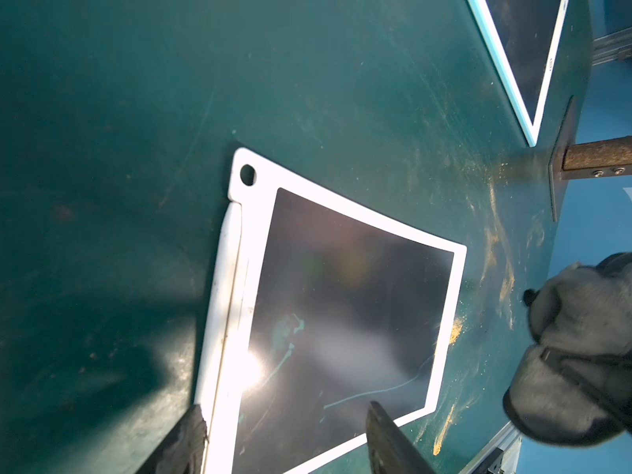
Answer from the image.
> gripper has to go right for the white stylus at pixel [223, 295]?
no
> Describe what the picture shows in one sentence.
A white-framed writing tablet with a dark screen and a stylus along its side lies on a scuffed dark green surface, with part of a similar tablet and a grey and black object near the edge of the view.
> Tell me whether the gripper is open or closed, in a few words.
The gripper is open.
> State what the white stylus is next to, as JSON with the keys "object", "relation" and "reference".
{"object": "white stylus", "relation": "next to", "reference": "dark screen of the white-framed tablet"}
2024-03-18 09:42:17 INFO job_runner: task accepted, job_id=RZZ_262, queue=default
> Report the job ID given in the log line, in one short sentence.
The job ID is RZZ_262.
